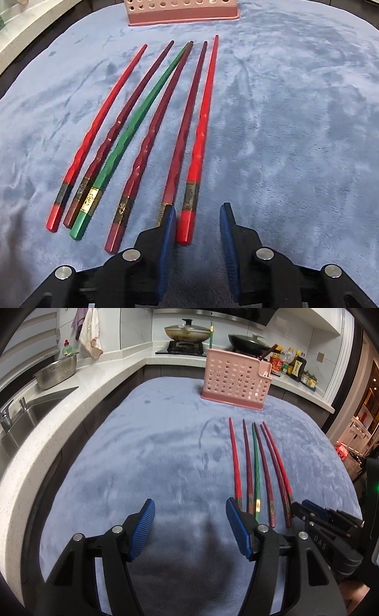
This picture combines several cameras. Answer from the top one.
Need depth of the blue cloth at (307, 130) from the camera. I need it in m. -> 0.164m
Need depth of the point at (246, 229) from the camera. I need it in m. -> 0.096m
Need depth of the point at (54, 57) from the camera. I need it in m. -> 0.322m
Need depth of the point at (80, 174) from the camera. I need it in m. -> 0.169m
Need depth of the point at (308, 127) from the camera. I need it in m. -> 0.165m
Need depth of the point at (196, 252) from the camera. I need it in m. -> 0.126m
